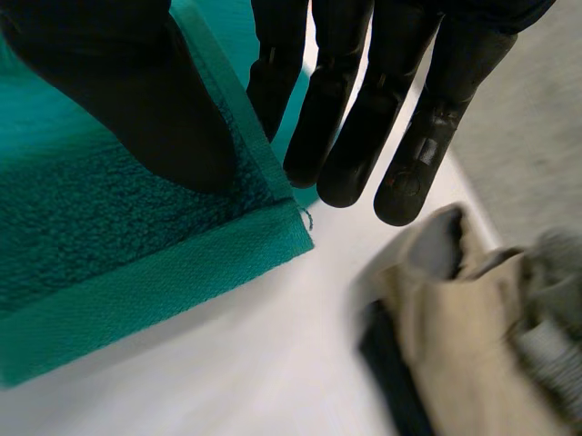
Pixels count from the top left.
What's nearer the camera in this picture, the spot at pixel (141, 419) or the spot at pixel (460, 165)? spot at pixel (141, 419)
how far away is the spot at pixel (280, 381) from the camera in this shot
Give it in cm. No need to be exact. 21
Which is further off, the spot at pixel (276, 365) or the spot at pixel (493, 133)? spot at pixel (493, 133)
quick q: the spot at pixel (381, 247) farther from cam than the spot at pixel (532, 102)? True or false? False
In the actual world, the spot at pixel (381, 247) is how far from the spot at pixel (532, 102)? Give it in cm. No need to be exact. 41
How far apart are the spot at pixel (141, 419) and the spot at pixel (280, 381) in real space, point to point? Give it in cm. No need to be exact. 8
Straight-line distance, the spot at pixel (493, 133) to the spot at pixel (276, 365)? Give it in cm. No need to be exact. 55
